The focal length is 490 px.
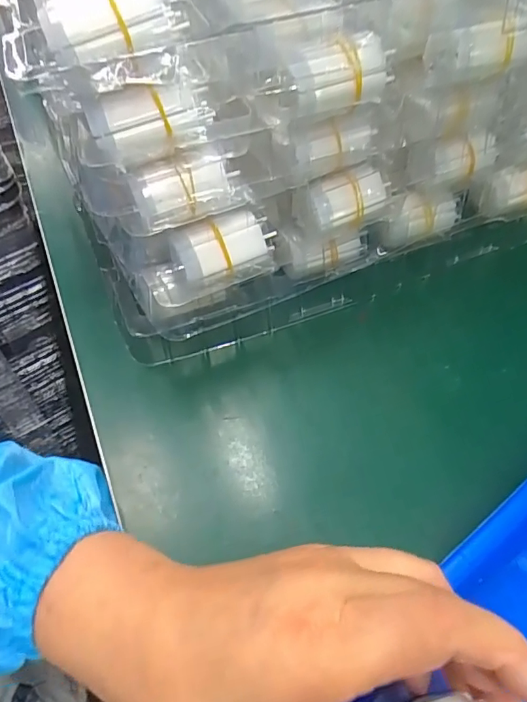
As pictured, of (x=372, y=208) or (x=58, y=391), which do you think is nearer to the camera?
(x=372, y=208)

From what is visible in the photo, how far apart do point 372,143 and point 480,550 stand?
250 mm

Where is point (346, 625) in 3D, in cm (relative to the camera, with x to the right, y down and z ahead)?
(2.5, 8.4, 14.9)

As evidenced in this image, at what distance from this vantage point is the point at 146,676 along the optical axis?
162 millimetres

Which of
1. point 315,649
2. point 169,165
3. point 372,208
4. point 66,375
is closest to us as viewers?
point 315,649

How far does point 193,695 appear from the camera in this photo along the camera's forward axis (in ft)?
0.502

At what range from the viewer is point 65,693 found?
316 mm

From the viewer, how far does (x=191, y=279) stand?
29.9 centimetres

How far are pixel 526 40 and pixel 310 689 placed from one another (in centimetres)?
35.4

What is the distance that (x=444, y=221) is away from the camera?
1.251 feet

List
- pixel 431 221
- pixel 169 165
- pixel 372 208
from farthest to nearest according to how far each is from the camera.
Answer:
pixel 431 221, pixel 372 208, pixel 169 165

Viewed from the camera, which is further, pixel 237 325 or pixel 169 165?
pixel 237 325

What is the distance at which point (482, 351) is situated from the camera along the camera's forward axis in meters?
0.402

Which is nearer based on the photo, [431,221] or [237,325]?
[237,325]

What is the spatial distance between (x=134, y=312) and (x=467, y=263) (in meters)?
0.263

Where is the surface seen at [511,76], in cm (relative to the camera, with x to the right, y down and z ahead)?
(15.8, -17.4, 31.0)

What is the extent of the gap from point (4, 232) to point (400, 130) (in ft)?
1.464

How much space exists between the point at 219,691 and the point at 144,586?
0.181 feet

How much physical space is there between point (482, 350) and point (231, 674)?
1.086 feet

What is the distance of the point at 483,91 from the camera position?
0.312 m

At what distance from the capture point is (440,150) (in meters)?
0.341

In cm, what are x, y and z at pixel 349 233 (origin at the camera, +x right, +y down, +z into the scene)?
(6.1, -8.3, 34.5)

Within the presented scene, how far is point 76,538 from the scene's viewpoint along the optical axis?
0.715 ft
